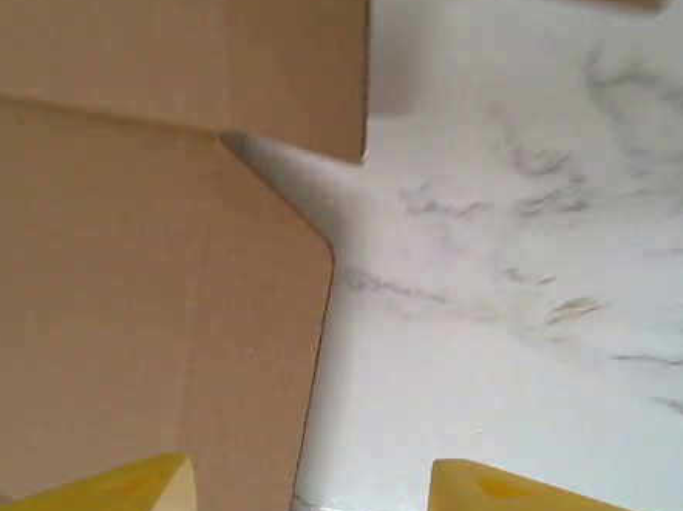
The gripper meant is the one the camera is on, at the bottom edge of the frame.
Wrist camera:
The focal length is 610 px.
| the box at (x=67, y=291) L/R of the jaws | left |
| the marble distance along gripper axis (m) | 0.074 |
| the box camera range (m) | 0.226 |
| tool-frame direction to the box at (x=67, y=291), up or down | down |
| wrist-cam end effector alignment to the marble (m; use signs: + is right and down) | +0.064, -0.013 |
